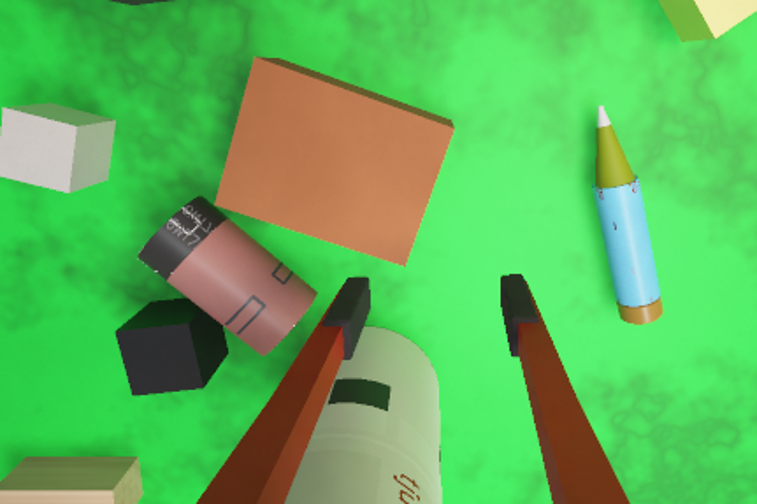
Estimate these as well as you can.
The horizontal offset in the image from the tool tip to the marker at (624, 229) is 7 centimetres right.
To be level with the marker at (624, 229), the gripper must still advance 6 centimetres.
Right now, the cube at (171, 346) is 12 centimetres from the gripper tips.
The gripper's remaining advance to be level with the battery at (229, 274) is 4 centimetres.
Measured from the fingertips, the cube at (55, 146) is 15 centimetres away.
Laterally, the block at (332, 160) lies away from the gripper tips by 4 centimetres left.
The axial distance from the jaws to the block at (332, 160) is 4 centimetres.
